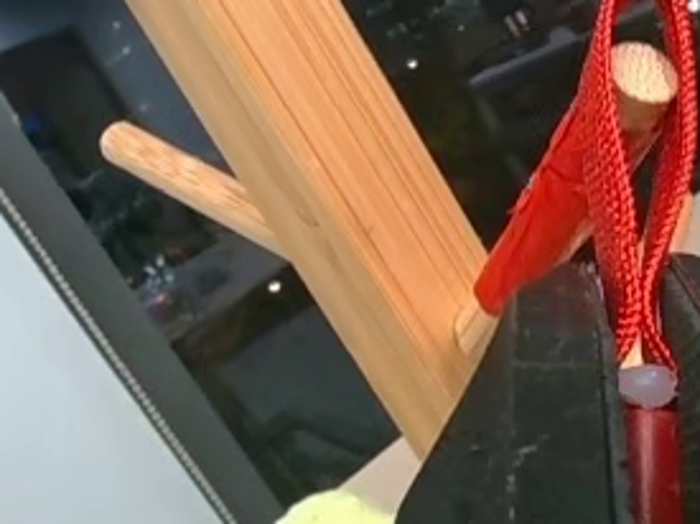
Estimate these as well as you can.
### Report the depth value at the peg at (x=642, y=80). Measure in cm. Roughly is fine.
9 cm

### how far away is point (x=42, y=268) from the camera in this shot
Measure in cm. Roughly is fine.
84 cm

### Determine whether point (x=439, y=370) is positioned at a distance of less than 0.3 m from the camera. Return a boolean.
True

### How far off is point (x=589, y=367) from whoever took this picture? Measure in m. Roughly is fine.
0.07 m

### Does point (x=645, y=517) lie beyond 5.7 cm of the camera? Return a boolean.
True

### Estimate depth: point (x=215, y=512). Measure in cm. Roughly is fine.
87 cm

